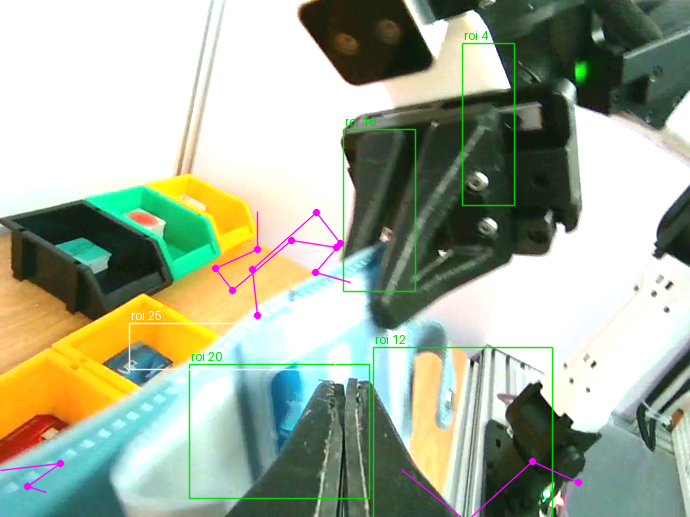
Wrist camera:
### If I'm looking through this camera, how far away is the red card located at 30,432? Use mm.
Looking through the camera, the red card located at 30,432 is about 377 mm away.

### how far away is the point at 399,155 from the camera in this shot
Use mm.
The point at 399,155 is at a depth of 169 mm.

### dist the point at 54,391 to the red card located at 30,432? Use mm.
The distance of the point at 54,391 from the red card located at 30,432 is about 37 mm.

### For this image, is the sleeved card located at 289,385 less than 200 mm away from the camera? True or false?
True

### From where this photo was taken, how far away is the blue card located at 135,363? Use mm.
Looking through the camera, the blue card located at 135,363 is about 474 mm away.

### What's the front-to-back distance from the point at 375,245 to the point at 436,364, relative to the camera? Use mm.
Along the viewing axis, the point at 436,364 lies beyond the point at 375,245 by 558 mm.

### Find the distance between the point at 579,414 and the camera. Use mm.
Seen from the camera, the point at 579,414 lies at a depth of 436 mm.

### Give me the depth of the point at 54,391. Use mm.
Judging by eye, the point at 54,391 is 393 mm from the camera.

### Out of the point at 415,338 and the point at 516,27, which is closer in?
Checking the point at 415,338 against the point at 516,27, the one with less depth is the point at 415,338.

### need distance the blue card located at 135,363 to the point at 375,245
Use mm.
The estimated distance from the point at 375,245 to the blue card located at 135,363 is 424 mm.

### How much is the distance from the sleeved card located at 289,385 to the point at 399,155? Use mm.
The 3D distance between the sleeved card located at 289,385 and the point at 399,155 comes to 101 mm.

